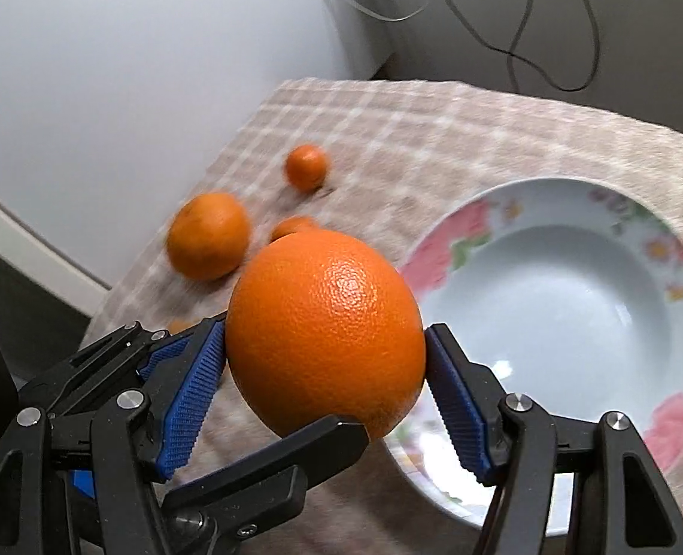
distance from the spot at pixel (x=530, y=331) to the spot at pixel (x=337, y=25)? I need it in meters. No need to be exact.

Approximately 0.54m.

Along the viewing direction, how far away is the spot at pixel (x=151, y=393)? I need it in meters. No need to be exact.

Approximately 0.08m.

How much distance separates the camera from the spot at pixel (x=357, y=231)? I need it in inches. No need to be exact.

Approximately 10in.

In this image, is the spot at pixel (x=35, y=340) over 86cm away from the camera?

No.

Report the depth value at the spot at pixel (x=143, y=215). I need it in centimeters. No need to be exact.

Approximately 39cm.

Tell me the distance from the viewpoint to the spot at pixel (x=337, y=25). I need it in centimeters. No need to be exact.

Approximately 49cm.

